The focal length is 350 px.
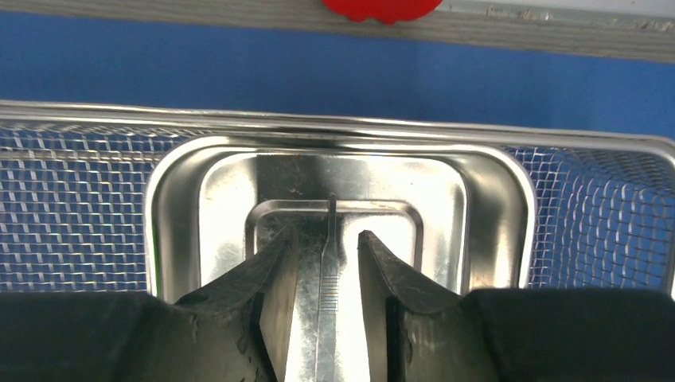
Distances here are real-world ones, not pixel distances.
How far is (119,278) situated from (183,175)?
0.071 metres

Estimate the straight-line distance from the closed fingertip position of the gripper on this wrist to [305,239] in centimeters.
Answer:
3.2

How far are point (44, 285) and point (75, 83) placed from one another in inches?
4.05

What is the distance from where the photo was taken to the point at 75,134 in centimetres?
16.2

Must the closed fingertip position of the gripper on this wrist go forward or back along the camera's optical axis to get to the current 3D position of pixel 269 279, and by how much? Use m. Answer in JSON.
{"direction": "back", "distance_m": 0.061}

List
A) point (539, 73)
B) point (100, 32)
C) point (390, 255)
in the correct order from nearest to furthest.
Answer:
1. point (390, 255)
2. point (100, 32)
3. point (539, 73)

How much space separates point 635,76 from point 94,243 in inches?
12.17

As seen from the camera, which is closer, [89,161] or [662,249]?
[662,249]

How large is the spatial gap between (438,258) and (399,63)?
10.7 centimetres

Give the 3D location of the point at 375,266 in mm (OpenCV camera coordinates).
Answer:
(12, 20, 98)

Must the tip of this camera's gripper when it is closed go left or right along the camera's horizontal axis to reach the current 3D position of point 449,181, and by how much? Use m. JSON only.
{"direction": "right", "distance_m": 0.065}

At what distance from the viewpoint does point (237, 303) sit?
6.8 cm

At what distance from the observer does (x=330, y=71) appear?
176 mm

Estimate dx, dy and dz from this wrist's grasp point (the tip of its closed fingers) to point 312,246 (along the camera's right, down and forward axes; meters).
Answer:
(-0.008, 0.009, 0.031)

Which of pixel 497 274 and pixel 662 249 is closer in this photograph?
pixel 662 249

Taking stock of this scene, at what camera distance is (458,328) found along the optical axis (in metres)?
0.039

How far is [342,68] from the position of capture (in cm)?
17.7

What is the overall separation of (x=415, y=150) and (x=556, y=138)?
2.51 inches

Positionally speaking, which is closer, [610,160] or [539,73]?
[610,160]

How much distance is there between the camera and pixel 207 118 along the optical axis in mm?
110

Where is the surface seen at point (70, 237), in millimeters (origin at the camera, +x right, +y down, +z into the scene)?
(-133, 21, 172)

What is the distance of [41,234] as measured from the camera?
170mm

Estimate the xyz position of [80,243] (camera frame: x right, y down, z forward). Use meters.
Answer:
(-0.128, 0.024, 0.173)

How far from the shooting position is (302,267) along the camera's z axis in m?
0.181

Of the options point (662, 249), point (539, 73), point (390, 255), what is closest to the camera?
point (390, 255)

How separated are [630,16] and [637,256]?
13.7 cm

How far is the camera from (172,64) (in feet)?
0.550
